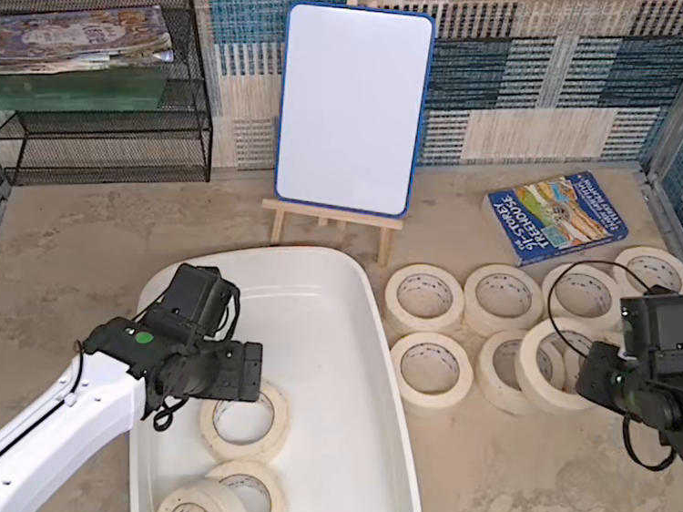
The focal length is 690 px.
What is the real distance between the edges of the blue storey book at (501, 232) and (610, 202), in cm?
20.1
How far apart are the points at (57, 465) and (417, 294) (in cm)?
66.8
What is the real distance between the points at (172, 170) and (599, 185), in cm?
75.1
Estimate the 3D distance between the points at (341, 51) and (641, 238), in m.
0.60
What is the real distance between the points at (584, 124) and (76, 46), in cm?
86.1
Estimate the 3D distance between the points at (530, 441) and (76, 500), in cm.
59.7
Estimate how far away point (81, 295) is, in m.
1.08
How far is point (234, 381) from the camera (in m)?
0.76
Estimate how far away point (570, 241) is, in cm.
110.7
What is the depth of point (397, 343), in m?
0.97
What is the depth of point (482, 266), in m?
1.07
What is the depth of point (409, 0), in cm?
103.1
